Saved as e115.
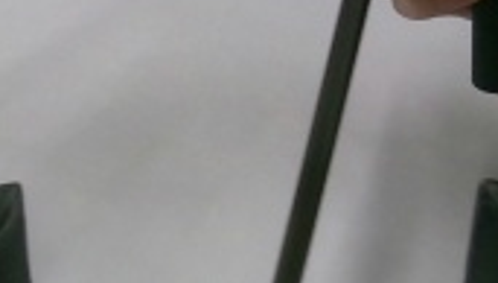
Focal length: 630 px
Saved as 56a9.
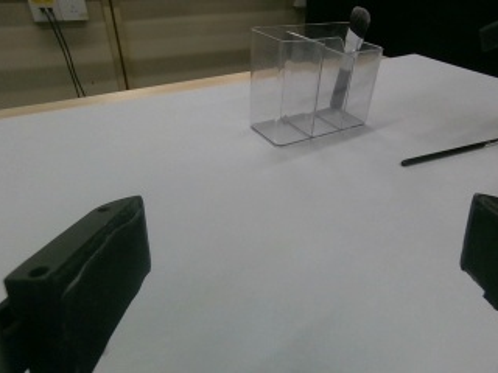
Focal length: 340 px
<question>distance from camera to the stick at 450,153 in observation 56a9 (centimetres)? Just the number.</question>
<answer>32.7</answer>
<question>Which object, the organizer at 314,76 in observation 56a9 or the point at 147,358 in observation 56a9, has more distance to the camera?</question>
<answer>organizer at 314,76 in observation 56a9</answer>
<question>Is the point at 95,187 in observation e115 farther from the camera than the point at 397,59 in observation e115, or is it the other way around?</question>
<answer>point at 397,59 in observation e115</answer>
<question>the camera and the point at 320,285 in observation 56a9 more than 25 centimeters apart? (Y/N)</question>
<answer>N.</answer>
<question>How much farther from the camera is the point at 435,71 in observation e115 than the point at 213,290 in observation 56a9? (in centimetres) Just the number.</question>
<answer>22.7</answer>
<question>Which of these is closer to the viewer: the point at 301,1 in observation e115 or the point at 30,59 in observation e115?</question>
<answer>point at 30,59 in observation e115</answer>
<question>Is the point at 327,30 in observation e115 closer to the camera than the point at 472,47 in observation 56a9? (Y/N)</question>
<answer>Y.</answer>
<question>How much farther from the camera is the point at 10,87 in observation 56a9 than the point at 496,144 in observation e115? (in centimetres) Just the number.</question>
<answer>87.9</answer>
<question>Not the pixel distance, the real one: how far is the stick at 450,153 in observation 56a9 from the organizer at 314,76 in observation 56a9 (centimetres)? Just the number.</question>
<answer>15.9</answer>
